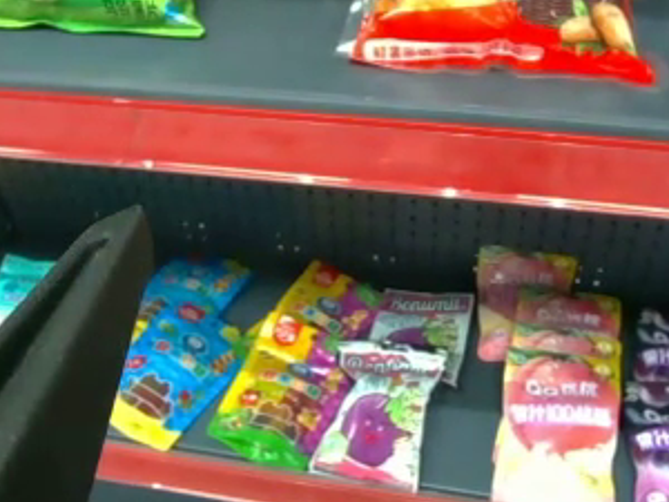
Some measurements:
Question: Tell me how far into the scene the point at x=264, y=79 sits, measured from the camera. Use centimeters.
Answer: 42.9 cm.

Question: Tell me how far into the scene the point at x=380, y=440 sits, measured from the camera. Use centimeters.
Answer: 68.2 cm.

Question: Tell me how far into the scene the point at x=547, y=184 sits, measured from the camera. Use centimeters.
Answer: 38.5 cm.

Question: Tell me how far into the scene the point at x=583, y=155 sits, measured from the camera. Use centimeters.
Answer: 37.6 cm.

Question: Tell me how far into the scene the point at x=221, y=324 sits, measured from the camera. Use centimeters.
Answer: 80.8 cm.

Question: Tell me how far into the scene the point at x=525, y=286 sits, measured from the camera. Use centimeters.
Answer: 80.8 cm.

